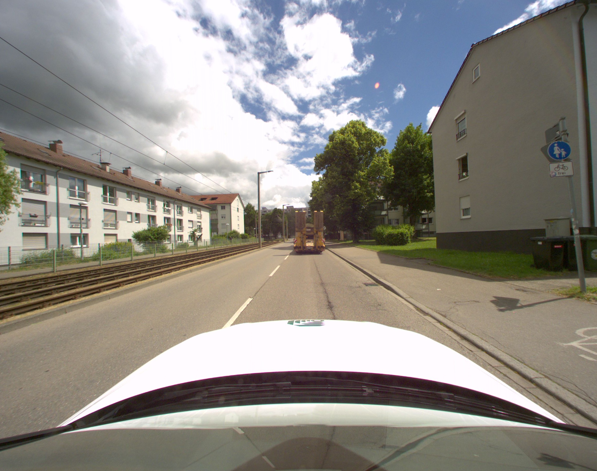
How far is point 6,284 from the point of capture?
8.71 m

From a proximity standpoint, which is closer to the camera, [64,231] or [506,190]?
[506,190]

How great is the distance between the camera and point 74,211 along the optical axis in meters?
22.6

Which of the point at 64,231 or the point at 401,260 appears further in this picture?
the point at 64,231

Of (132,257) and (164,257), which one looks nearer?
(132,257)

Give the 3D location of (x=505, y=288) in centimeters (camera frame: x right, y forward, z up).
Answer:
(487, 521, -124)

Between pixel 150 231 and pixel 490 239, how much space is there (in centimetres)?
3241

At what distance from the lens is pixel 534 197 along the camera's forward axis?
383 inches

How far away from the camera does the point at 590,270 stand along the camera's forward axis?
6.57m

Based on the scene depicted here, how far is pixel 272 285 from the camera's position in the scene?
7046 millimetres

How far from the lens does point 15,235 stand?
1800cm

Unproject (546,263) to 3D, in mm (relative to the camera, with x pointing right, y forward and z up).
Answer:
(7552, 6717, -852)

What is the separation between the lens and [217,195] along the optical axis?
242 feet

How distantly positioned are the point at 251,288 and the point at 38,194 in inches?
977

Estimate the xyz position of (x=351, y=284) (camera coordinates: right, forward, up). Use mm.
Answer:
(1662, 7012, -1501)

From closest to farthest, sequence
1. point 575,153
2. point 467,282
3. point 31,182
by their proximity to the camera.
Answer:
point 467,282 < point 575,153 < point 31,182

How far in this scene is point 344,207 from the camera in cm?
2763

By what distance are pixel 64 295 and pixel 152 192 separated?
3077cm

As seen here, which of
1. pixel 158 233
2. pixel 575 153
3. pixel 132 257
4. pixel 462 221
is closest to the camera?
pixel 575 153

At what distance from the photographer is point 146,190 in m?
32.0

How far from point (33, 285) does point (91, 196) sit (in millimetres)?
20972

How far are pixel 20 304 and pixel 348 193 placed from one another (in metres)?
27.3

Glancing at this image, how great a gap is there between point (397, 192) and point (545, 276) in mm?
24309
